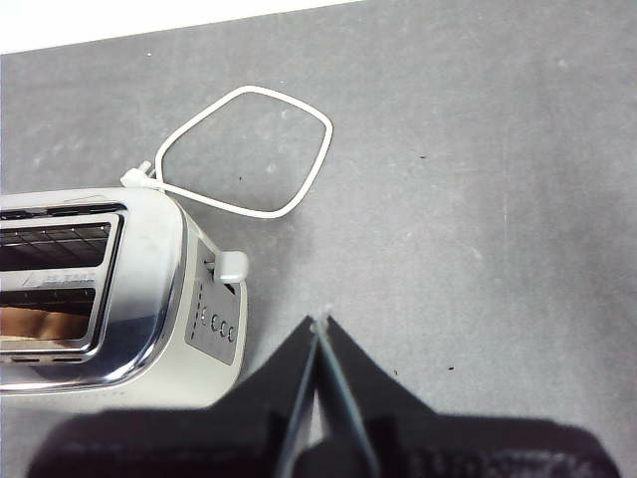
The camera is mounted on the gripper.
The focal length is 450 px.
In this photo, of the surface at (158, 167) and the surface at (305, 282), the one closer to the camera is the surface at (305, 282).
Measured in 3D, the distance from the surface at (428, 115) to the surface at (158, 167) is 353 mm.
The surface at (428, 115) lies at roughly 568 mm from the camera.
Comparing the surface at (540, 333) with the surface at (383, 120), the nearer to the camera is the surface at (540, 333).
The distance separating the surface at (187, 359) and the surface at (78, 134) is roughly 453 mm.
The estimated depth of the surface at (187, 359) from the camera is 333 mm.
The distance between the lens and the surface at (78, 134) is 633 mm.
